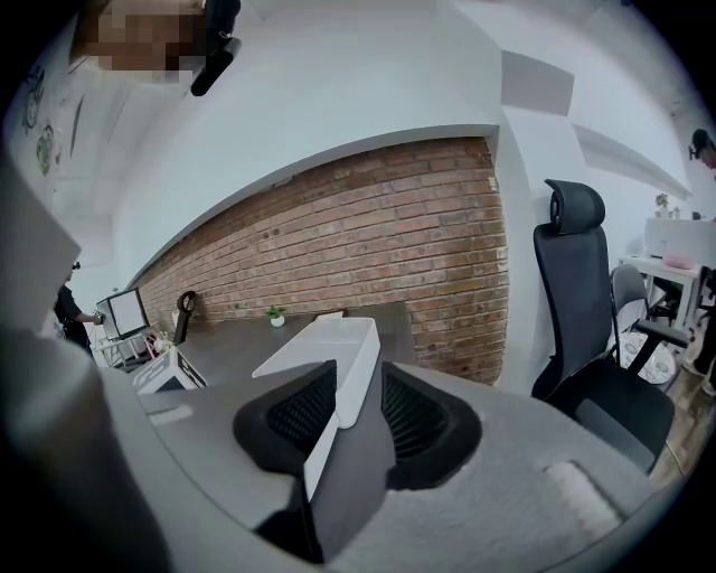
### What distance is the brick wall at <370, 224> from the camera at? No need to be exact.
69 centimeters

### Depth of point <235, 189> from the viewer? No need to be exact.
63 centimeters

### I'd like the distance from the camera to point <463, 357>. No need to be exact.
74 centimeters

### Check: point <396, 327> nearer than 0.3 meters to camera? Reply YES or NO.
NO

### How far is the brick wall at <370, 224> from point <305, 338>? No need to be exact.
51 centimeters

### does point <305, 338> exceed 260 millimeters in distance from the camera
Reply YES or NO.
YES

